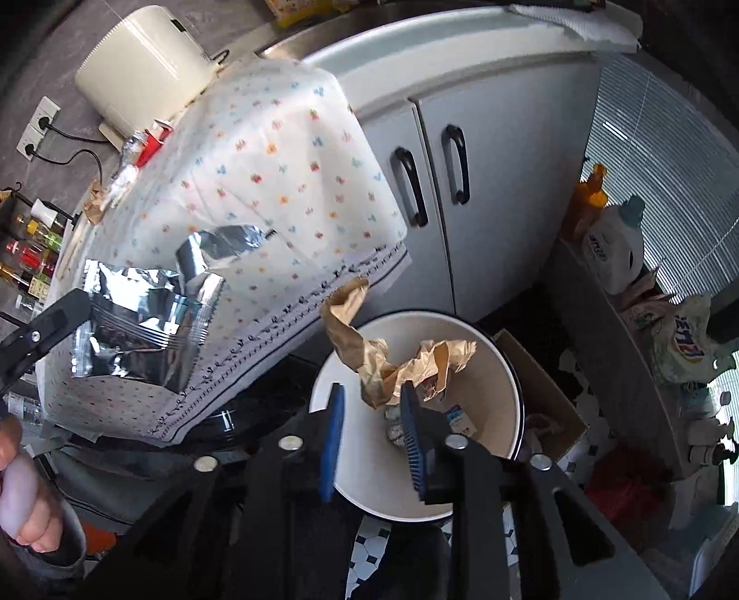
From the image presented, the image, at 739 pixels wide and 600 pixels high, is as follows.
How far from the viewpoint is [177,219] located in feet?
0.578

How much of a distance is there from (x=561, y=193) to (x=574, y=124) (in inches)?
6.87

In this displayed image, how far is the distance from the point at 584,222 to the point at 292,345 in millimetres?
683

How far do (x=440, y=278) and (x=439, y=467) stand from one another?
0.468 meters

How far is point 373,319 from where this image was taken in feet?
1.095

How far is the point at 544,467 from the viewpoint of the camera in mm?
61

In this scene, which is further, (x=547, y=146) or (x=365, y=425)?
(x=365, y=425)

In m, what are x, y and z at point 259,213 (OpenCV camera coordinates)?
(-0.091, -0.085, 0.212)

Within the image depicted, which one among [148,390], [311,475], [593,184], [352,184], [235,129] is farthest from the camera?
[593,184]

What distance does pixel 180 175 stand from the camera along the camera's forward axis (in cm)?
16.5

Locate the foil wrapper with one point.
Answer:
(139, 323)

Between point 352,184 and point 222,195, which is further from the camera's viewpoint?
point 352,184

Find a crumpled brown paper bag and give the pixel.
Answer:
(377, 378)

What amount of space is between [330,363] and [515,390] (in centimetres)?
21.3

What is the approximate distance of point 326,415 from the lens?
9.5 centimetres

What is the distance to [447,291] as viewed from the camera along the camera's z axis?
22.79 inches

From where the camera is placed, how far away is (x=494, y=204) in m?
0.378

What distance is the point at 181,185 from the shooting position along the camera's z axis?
0.537 feet

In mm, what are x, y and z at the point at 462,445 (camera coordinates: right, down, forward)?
(27, 38, 74)
